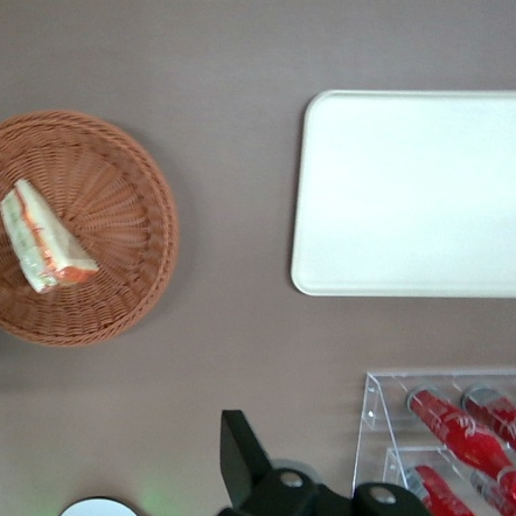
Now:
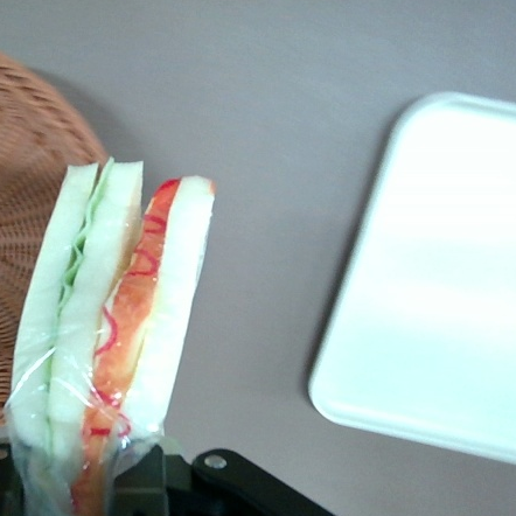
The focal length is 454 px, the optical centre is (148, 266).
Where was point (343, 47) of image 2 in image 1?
[267, 74]
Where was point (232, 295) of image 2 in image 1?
[234, 230]
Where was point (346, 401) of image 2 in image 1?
[315, 281]
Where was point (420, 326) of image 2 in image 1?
[347, 224]
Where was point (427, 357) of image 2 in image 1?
[356, 243]
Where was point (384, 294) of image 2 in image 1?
[322, 210]
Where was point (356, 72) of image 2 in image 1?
[278, 86]
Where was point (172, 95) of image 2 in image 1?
[176, 118]
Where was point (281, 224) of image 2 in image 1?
[254, 180]
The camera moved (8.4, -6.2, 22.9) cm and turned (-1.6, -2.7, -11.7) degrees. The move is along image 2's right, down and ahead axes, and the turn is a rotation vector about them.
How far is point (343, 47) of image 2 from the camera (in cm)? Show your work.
Same point in image 1: (267, 74)
Lens distortion: small
Corrected for the turn = (267, 74) rotated by (1.6, 2.7, 11.7) degrees = (331, 87)
Parallax in y = 87 - 47 = 40 px
Pixels from centre = 87 - 266 = -179 px
Depth = (focal length * move down - pixels from centre * move ahead) / parallax = (454 * (-6.2) - (-179) * 22.9) / 40 = (-2814.8 - (-4099.1)) / 40 = 1284.3 / 40 = 32.1 cm
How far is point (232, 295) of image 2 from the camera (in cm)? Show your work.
Same point in image 1: (234, 230)
Lens distortion: small
Corrected for the turn = (234, 230) rotated by (1.6, 2.7, 11.7) degrees = (263, 237)
Parallax in y = 237 - 295 = -58 px
Pixels from centre = 237 - 266 = -29 px
Depth = (focal length * move down - pixels from centre * move ahead) / parallax = (454 * (-6.2) - (-29) * 22.9) / (-58) = (-2814.8 - (-664.1)) / (-58) = -2150.7 / (-58) = 37.1 cm
